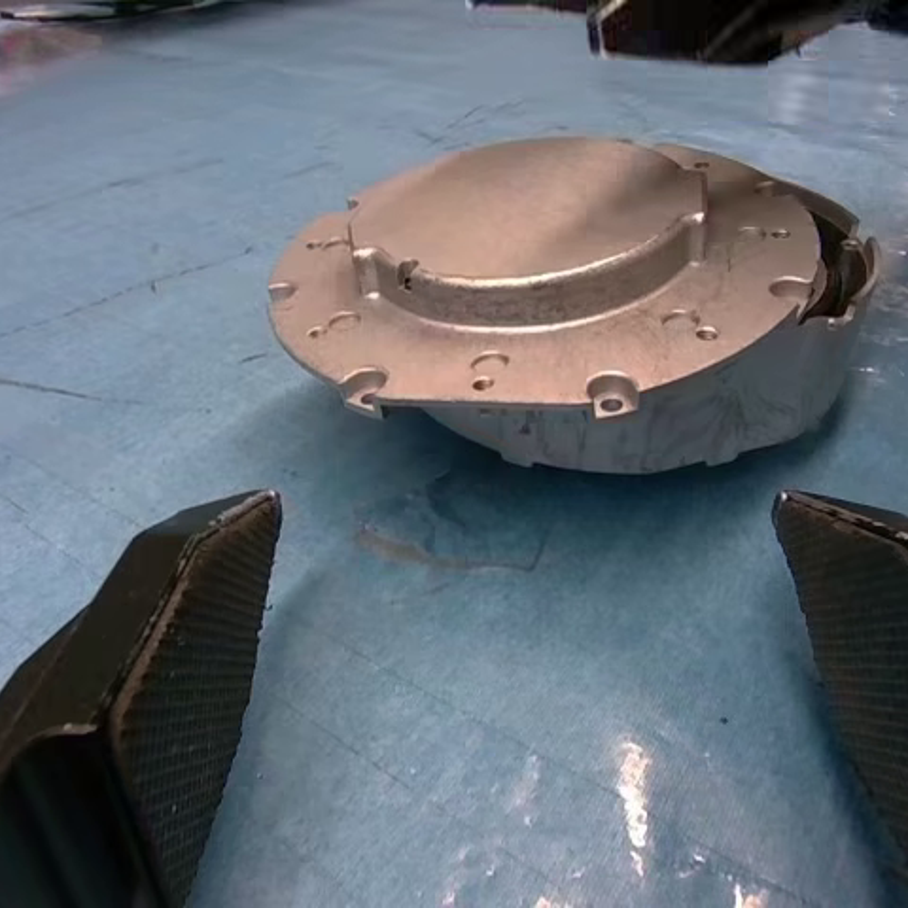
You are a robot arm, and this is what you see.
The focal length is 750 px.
Q1. what is distance of the motor housing at [693, 405] to the camera
I need it in inches. Tell me briefly.
A1. The camera is 4.4 in from the motor housing at [693, 405].

Q2. Estimate the distance between the camera and the lid at [523, 265]. I need it in inches. Tell me briefly.
A2. Approximately 4.4 in.

Q3. How long is the motor housing at [693, 405] from one end to the other (inches)? Tell me briefly.
A3. Roughly 4.0 in.

